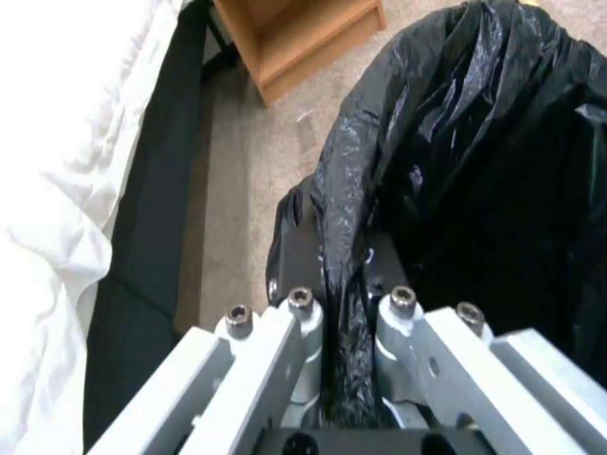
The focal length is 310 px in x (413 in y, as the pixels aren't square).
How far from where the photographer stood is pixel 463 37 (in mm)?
132

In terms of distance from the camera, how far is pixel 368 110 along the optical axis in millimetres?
121

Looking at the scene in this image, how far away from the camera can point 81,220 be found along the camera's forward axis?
30.2cm

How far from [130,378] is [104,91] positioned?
0.27m

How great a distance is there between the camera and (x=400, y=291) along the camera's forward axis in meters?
0.09

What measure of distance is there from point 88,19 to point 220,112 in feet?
2.40

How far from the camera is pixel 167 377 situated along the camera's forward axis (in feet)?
0.23

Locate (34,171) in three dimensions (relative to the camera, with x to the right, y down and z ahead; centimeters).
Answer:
(-23.7, -3.7, 27.3)

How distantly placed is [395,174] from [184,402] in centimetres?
10.9

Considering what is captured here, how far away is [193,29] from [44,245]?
768 millimetres

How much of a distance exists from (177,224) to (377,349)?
52.6cm

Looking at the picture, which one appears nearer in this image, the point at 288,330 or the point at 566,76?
the point at 288,330

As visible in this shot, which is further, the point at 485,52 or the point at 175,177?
the point at 175,177

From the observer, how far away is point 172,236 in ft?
1.74

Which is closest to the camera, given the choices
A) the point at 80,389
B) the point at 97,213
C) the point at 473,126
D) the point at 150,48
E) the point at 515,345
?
the point at 515,345

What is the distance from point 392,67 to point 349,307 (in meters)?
0.08

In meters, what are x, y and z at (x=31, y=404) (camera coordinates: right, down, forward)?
(-0.191, 0.095, 0.218)

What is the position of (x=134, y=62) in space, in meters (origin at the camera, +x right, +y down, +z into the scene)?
(-0.256, -0.189, 0.472)

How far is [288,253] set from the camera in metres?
0.11

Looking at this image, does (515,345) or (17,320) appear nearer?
(515,345)

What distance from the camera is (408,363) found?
0.09 meters

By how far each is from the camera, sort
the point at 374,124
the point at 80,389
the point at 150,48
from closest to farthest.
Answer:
the point at 374,124, the point at 80,389, the point at 150,48

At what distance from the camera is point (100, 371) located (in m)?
0.34
